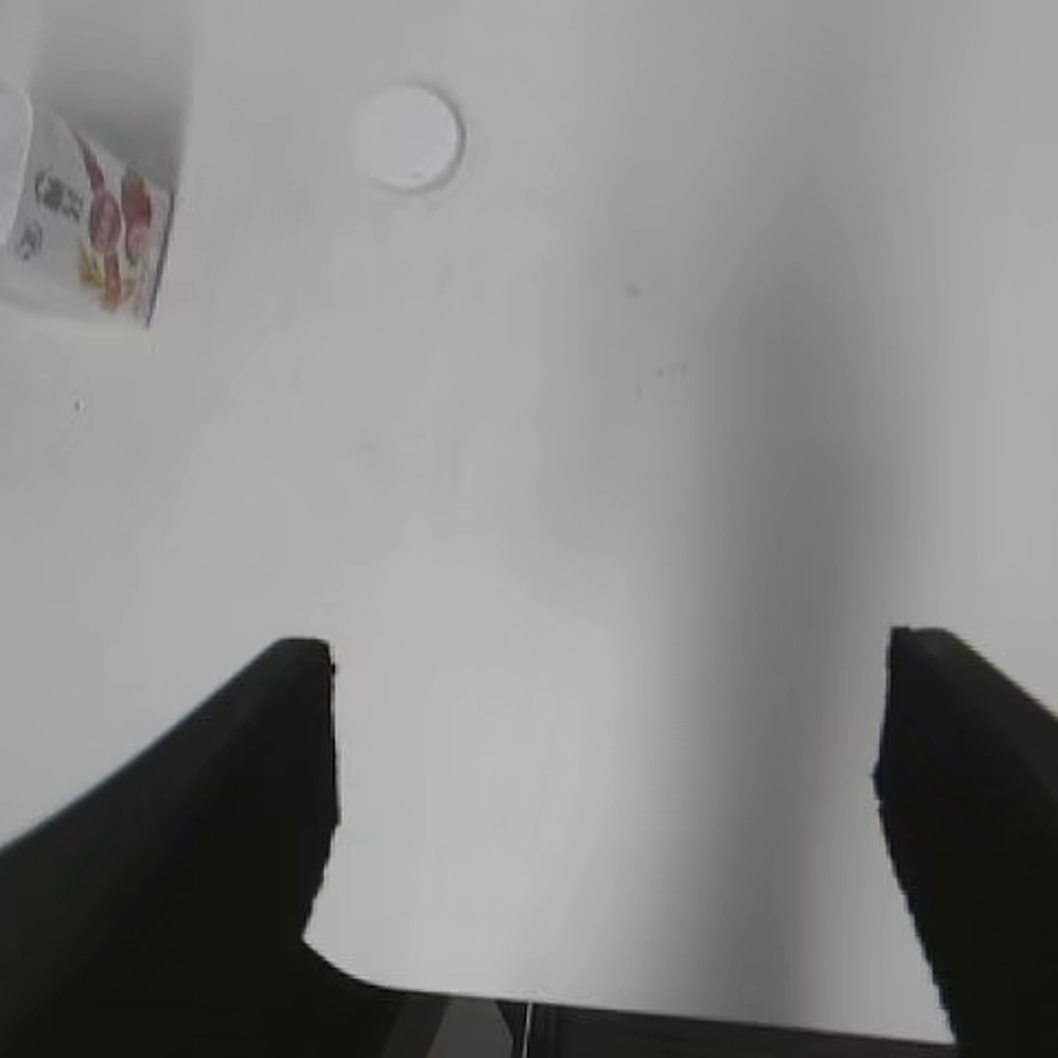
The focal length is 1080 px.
estimated width of the cap (meters): 0.042
the bottle depth (meters): 0.315
the cap seen at (x=408, y=137) → the bottle seen at (x=34, y=199) length (meters): 0.133
sensor-to-cap distance (meters): 0.400
